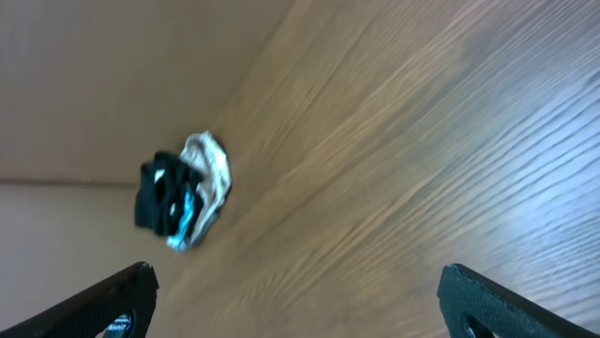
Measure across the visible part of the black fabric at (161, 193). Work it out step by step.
Actual span ≈ 20.5 cm
Opposite edges: (145, 227), (178, 158)
Apparent span = √((178 − 145)² + (227 − 158)²) = 76 px
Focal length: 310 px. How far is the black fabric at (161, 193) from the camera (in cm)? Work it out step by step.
Depth = focal length × actual span / apparent span = 310 × 20.5 / 76 = 83.6 cm
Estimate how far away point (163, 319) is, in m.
1.022
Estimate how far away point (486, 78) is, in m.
0.345
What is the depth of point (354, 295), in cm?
43.7
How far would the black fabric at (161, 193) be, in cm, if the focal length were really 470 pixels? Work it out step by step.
Depth = focal length × actual span / apparent span = 470 × 20.5 / 76 = 126.8 cm
